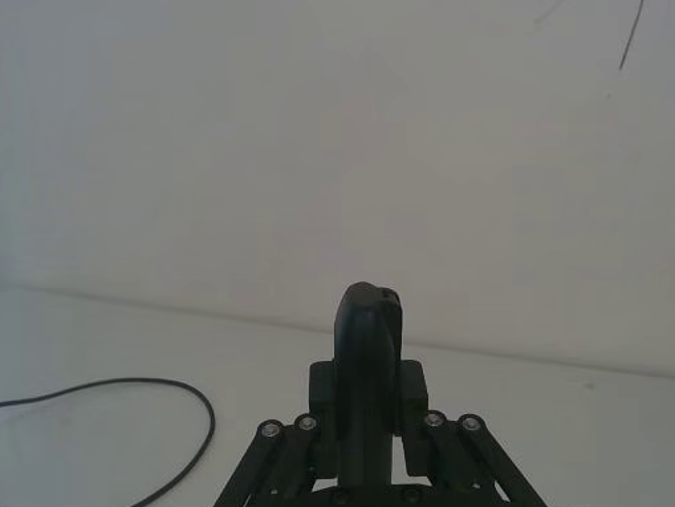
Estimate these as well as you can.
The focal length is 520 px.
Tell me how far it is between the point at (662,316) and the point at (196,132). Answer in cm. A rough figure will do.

Best guess: 55 centimetres.

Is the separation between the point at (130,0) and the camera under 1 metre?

yes

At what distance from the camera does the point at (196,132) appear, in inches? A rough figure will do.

It's 24 inches away.

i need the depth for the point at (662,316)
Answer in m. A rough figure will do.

That's 0.54 metres.

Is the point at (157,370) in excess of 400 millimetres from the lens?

yes

